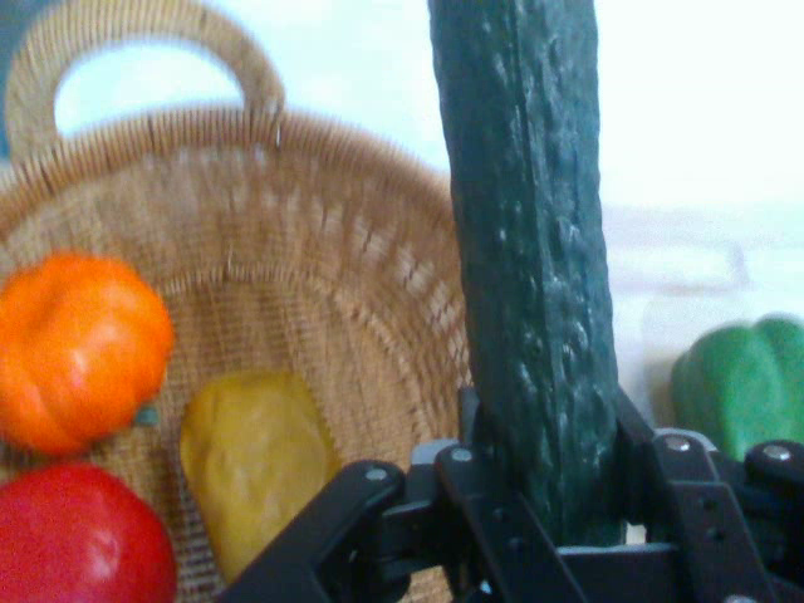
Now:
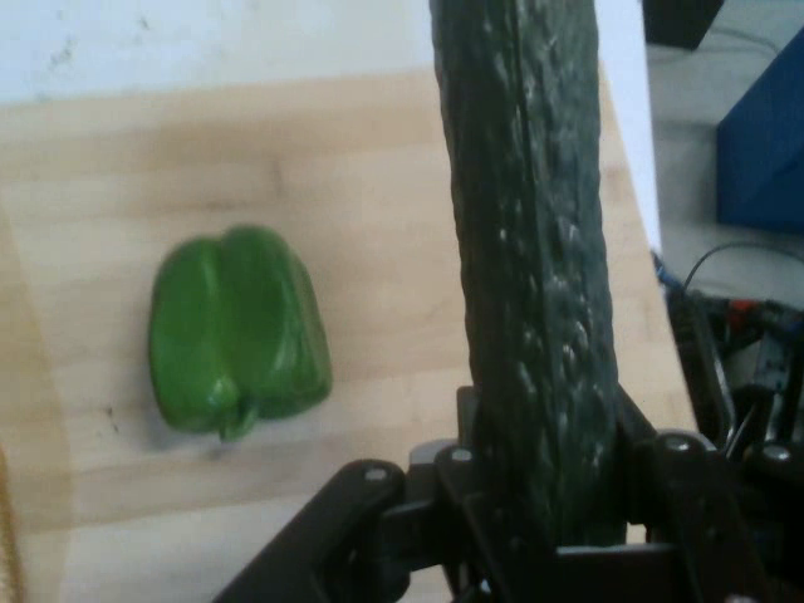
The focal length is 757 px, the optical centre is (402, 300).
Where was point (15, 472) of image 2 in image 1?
hidden
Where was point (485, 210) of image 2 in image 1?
moved
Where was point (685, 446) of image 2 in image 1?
on the gripper
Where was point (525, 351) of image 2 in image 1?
moved
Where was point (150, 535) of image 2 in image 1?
out of view
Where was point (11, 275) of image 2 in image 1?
hidden
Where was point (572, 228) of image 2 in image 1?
moved
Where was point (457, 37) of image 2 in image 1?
moved
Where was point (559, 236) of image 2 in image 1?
moved
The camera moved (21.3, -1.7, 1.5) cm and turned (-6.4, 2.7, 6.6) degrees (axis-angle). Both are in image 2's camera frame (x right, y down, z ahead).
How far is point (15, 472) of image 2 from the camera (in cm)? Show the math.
Match in image 1: hidden, so can't triangulate
Depth: about 33.1 cm
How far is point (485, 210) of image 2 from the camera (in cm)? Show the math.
Match in image 1: it moved, so can't triangulate
Depth: about 14.2 cm
